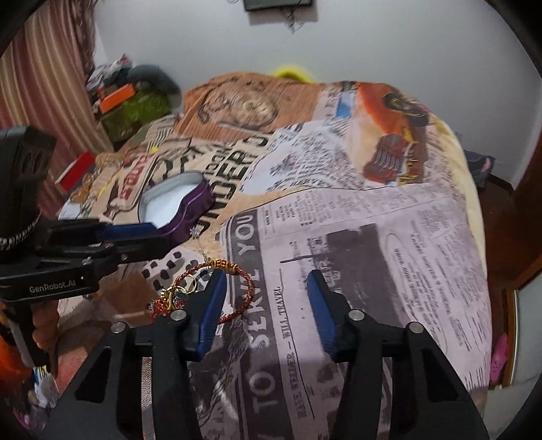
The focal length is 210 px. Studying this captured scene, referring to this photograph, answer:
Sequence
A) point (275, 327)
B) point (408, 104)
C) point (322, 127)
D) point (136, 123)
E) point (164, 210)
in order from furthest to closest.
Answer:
point (136, 123) → point (408, 104) → point (322, 127) → point (164, 210) → point (275, 327)

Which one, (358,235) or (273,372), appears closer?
(273,372)

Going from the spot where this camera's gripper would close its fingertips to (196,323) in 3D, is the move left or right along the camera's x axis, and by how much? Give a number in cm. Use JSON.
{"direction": "left", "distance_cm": 2.7}

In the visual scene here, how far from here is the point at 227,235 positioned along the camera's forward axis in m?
0.181

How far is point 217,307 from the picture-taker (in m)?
0.091

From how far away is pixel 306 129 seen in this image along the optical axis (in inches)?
13.38

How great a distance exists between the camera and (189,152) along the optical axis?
1.232 feet

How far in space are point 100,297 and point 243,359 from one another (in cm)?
15.4

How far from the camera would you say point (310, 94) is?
572 mm

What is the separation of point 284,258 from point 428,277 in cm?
14.3

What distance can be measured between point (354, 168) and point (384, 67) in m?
1.175

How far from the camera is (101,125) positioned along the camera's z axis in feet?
3.974

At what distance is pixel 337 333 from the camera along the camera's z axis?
0.229 feet

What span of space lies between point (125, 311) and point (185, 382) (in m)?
0.133

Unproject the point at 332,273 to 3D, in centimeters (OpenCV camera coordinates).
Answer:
(5.6, 4.1, 16.2)

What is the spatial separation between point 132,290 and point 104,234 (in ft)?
0.183

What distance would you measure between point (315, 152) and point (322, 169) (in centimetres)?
6.4

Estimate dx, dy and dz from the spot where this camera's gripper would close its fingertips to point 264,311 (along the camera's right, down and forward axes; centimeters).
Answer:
(-0.1, 2.5, 1.0)

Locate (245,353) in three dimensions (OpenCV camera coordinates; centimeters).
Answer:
(-1.2, 8.3, 11.6)

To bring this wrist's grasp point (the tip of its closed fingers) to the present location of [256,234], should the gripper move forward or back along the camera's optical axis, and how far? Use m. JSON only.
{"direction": "forward", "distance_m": 0.052}

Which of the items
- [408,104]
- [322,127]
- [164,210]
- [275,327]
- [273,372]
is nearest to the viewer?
[273,372]

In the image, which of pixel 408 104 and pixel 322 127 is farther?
pixel 408 104

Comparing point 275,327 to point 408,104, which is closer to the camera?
point 275,327

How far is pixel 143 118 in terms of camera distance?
4.105 ft

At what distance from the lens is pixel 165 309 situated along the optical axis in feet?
0.457

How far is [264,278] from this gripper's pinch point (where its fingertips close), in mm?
34

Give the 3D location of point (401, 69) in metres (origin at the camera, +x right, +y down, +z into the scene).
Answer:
(0.816, -0.915, 0.777)
